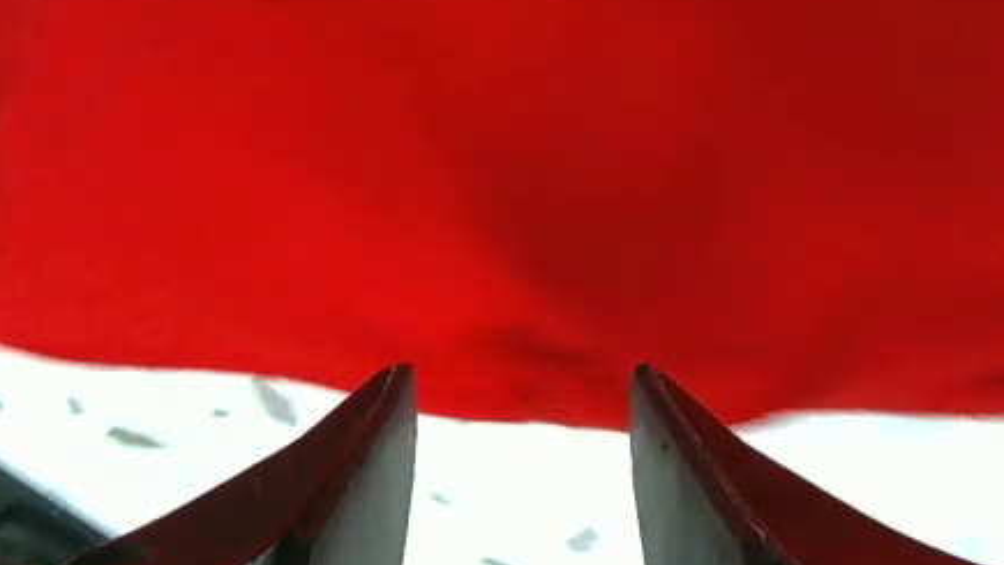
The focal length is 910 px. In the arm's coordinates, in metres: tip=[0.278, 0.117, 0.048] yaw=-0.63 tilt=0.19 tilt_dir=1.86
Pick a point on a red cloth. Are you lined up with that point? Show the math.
Red cloth: pixel (527, 51)
Going straight down, the gripper lands at: (552, 230)
Error right in the image ≈ -0.004 m
Error up in the image ≈ 0.040 m
Image right, in the arm's axes = (cos(yaw), sin(yaw)) = (cos(-0.63), sin(-0.63)) = (0.808, -0.589)
Image up, in the arm's axes = (-sin(yaw), cos(yaw)) = (0.589, 0.808)
Move = error right × image right + error up × image up = -0.004 × (0.808, -0.589) + 0.040 × (0.589, 0.808) = (0.020, 0.035) m
New position = tip + move = (0.278, 0.117) + (0.020, 0.035) = (0.298, 0.152) m
Distance to move = √(0.020² + 0.035²) = 0.040 m
Lined up (within 0.02 m)? 0.040 ≥ 0.02, so no
